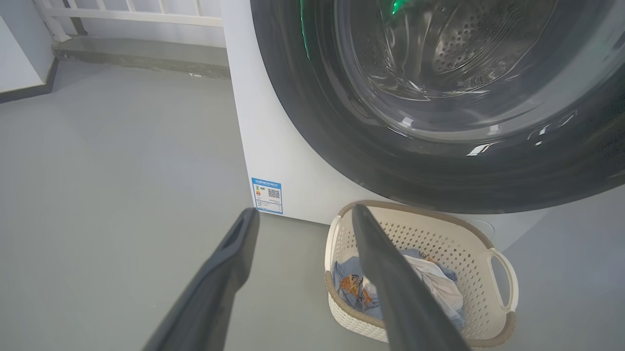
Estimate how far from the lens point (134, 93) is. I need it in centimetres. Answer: roughly 101.6 cm
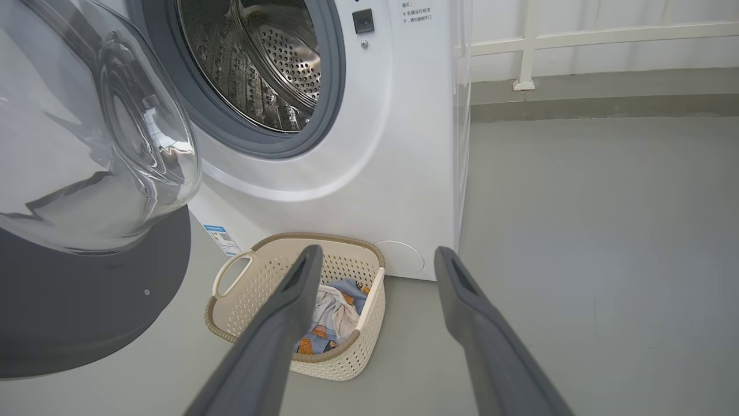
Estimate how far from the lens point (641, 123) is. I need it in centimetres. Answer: roughly 82.7 cm
